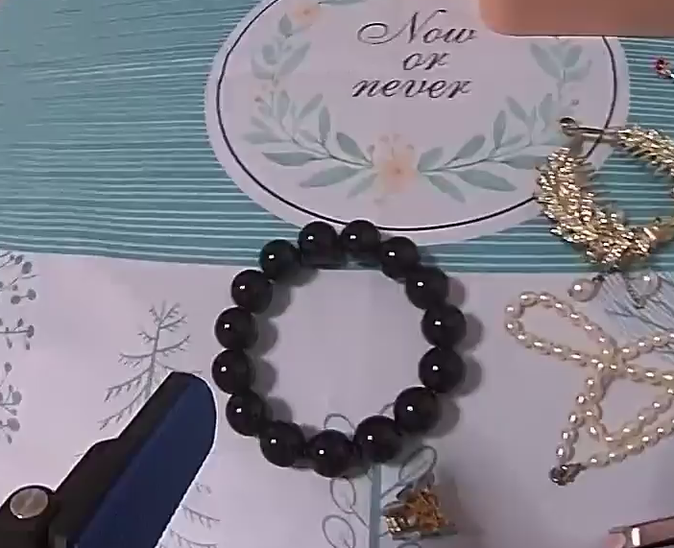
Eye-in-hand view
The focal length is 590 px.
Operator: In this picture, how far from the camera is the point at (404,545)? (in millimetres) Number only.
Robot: 171
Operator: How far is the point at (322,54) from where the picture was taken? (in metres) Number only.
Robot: 0.277
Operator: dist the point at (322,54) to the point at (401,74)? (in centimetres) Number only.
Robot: 4.3
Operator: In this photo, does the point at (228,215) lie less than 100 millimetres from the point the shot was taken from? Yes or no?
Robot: no
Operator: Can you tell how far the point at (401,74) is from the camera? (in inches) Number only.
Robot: 10.3
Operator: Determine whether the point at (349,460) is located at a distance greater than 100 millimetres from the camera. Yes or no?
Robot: yes
